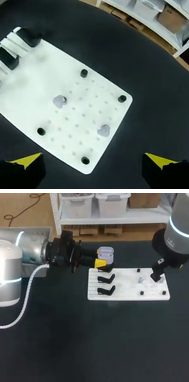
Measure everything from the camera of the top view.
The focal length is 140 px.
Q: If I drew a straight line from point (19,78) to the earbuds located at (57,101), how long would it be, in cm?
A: 9.7
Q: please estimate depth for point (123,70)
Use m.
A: 0.269
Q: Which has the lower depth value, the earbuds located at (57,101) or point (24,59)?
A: earbuds located at (57,101)
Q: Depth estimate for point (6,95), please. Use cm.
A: 20.0
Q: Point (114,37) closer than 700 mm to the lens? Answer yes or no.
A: yes
